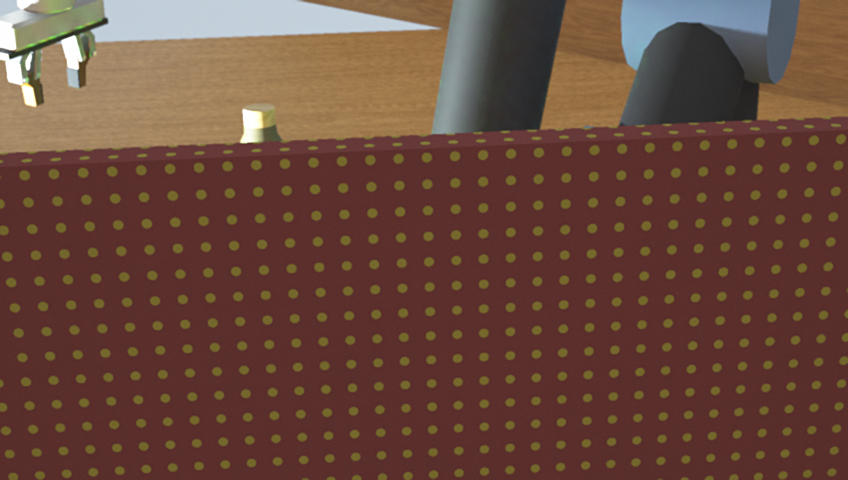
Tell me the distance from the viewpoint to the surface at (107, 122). 445.6 centimetres
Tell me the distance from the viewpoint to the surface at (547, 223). 58.8 centimetres
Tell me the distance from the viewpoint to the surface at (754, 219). 59.6 centimetres
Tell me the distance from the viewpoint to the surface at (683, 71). 86.1 centimetres
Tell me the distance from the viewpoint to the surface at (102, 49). 544.1 centimetres
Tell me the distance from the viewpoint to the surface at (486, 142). 57.7 centimetres
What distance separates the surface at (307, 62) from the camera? 516.5 centimetres
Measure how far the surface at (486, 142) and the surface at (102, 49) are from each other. 510.2 centimetres
